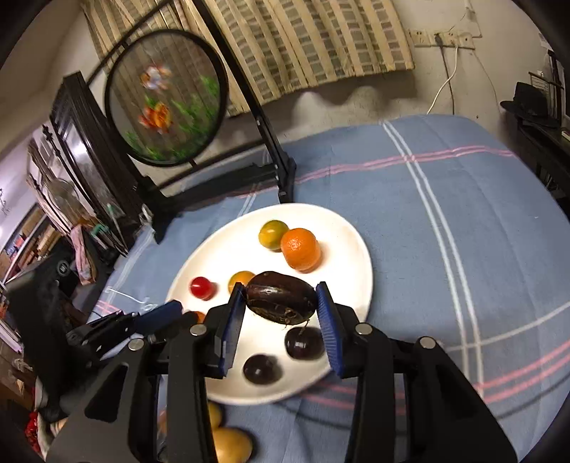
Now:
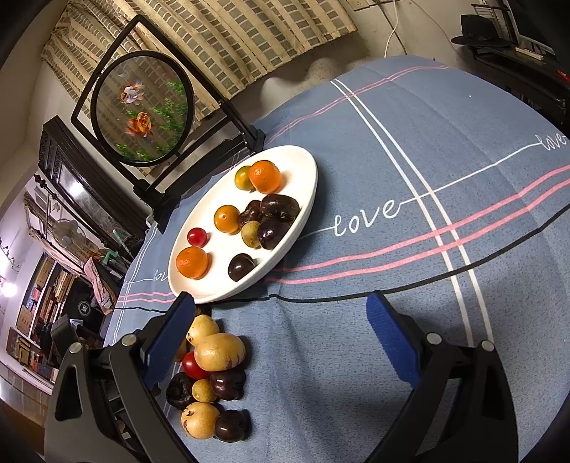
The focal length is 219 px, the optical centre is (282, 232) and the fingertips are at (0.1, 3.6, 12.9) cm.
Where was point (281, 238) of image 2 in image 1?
[313, 359]
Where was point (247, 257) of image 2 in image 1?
[268, 364]
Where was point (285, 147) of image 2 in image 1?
[328, 213]
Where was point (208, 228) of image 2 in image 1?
[216, 278]
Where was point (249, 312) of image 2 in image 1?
[260, 412]
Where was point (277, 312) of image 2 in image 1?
[294, 431]
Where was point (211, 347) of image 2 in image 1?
[225, 450]
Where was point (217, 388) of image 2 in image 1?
out of view
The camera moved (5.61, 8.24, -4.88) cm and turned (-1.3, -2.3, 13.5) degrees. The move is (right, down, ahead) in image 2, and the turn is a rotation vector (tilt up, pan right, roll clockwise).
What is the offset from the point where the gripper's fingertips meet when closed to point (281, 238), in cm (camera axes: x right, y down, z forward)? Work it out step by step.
In image 1: (313, 359)
Lens distortion: too large to triangulate
Depth: about 20.7 cm
Right of the camera = (x - centre x) * depth / focal length = (281 - 282) * 20.7 / 219 = -0.1 cm
Down from the camera = (y - centre y) * depth / focal length = (238 - 232) * 20.7 / 219 = 0.6 cm
From the fingertips = (right, down, depth) - fingertips = (-0.1, 0.6, 20.7) - (0.1, 3.6, 12.9) = (-0.2, -3.0, 7.8) cm
Between the fingers? no
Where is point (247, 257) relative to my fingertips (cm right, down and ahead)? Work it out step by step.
In image 1: (268, 364)
Lens distortion: too large to triangulate
Depth: about 21.5 cm
Right of the camera = (x - centre x) * depth / focal length = (247 - 282) * 21.5 / 219 = -3.4 cm
Down from the camera = (y - centre y) * depth / focal length = (257 - 232) * 21.5 / 219 = 2.5 cm
From the fingertips = (right, down, depth) - fingertips = (-3.4, 2.5, 21.5) - (0.1, 3.6, 12.9) = (-3.5, -1.1, 8.6) cm
Between the fingers? no
